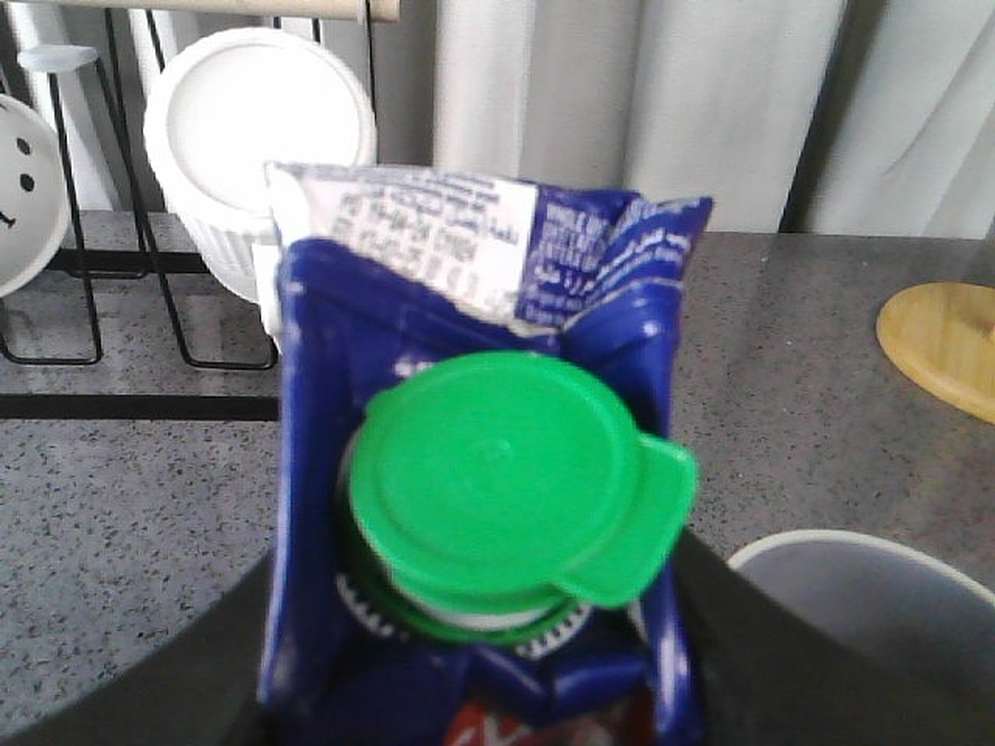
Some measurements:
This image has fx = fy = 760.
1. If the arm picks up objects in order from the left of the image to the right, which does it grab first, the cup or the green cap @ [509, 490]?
the green cap
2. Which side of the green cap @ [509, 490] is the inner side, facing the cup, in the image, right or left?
right
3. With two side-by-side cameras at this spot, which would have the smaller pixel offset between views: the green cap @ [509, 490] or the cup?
the cup
